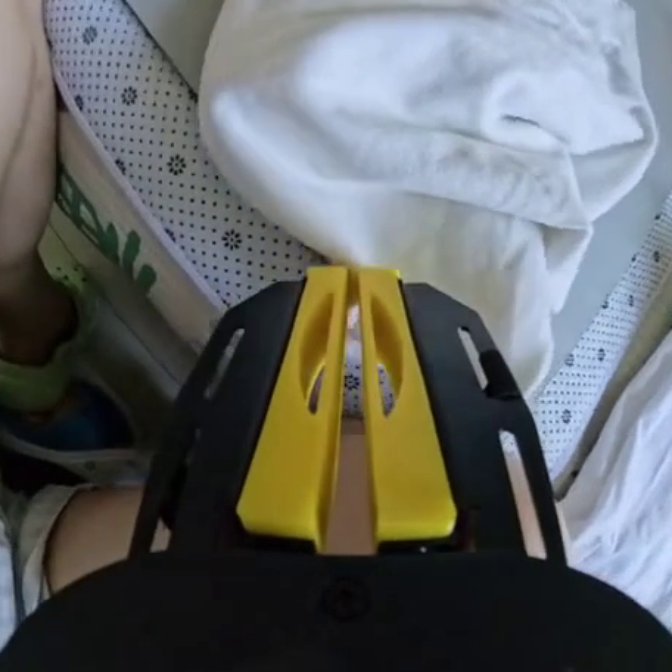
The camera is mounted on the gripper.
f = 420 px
[INFO] relative depth the point at column 669, row 136 wrt the point at column 168, row 2: 6 inches
[INFO] point-to-point distance the point at column 641, row 226–the point at column 659, row 276: 3 inches
[INFO] Distance (the point at column 652, row 232, the point at column 669, row 136): 6 inches
[INFO] real distance the point at column 168, row 2 to the point at column 641, row 249: 21 inches
[INFO] sensor-to-point at column 652, row 232 distance: 15 inches
